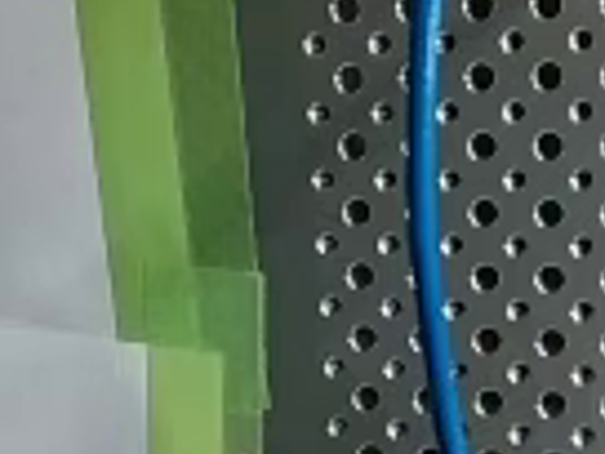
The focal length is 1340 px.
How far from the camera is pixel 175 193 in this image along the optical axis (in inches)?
17.08

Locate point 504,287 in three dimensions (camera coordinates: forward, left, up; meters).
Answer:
(0.405, -0.061, -0.018)

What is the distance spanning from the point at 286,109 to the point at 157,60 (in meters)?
0.04

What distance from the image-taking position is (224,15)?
0.42m

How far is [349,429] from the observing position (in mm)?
430

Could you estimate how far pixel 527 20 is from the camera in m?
0.39

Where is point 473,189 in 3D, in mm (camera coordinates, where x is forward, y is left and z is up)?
(403, -51, 12)

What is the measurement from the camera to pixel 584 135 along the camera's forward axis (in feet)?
1.28

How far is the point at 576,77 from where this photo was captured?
1.272ft

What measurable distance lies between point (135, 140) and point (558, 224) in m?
0.14

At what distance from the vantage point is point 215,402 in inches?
17.44

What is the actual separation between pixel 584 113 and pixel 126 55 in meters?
0.14

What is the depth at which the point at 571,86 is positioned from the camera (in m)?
0.39

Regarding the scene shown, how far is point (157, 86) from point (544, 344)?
14.3 centimetres

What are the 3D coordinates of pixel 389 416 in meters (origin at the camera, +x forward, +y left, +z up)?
(0.424, -0.027, -0.060)

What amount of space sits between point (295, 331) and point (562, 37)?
4.90 inches

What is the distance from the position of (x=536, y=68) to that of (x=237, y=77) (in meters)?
0.09

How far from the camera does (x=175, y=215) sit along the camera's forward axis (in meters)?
0.43
